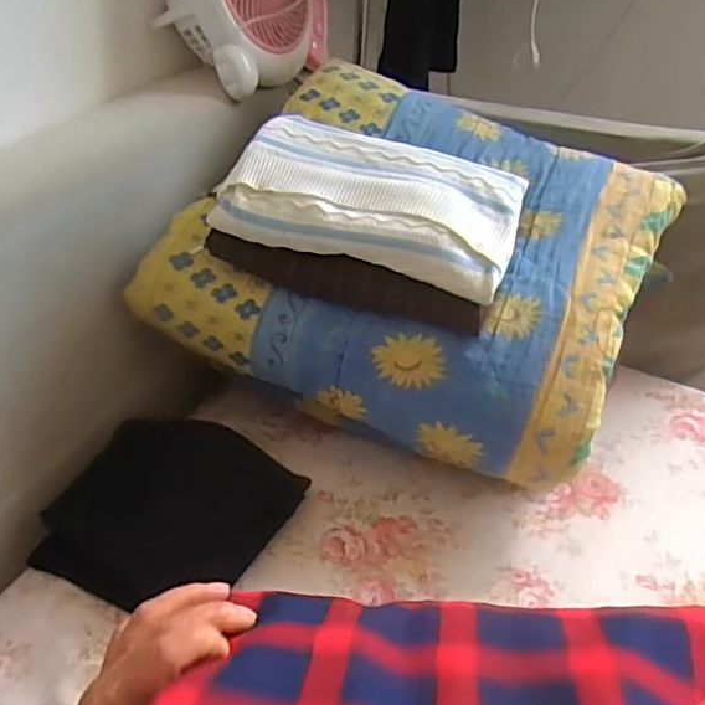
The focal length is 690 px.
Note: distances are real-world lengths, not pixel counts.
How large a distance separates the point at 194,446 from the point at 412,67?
32.19 inches

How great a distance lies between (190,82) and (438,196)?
0.524 m

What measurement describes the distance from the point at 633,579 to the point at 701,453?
0.228 m

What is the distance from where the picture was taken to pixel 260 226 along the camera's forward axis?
0.688m

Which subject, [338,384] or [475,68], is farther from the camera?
[475,68]

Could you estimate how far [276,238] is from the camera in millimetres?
684

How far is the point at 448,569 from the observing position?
69.2cm

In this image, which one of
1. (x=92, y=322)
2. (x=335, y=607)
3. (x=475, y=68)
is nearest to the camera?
(x=335, y=607)

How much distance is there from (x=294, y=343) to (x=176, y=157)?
1.060 ft

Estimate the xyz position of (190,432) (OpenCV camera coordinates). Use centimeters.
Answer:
(-18.7, 9.2, 80.0)

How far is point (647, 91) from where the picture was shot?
56.50 inches

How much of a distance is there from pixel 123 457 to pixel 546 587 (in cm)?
46.4

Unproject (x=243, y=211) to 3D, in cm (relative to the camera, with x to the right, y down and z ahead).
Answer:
(-10.8, -14.0, 69.1)

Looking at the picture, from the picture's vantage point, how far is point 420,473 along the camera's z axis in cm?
80.8

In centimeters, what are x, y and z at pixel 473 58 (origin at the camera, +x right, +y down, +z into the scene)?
(28.5, -69.2, 163.3)

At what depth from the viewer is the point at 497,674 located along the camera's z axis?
0.318 m

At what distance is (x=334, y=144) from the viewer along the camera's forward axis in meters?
0.753

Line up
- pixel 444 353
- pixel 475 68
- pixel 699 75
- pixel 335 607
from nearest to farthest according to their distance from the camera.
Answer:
pixel 335 607 < pixel 444 353 < pixel 699 75 < pixel 475 68

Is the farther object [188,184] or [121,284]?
[188,184]

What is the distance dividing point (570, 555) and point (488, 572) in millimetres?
89

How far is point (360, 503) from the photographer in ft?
2.515

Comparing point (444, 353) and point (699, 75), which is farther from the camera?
point (699, 75)

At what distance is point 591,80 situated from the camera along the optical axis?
4.959 feet
